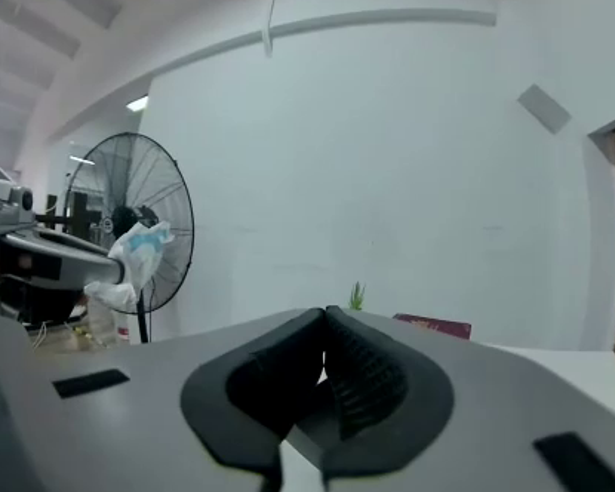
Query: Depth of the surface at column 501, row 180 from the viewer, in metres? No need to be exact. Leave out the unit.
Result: 0.75
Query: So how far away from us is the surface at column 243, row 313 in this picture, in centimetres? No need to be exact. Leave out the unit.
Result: 116
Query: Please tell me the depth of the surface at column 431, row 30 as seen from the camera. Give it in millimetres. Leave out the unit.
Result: 738
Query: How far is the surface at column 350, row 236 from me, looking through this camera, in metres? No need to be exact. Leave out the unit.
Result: 0.97
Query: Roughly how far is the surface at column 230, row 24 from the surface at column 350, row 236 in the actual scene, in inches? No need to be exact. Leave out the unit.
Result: 64
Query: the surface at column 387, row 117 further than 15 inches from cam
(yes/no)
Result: yes
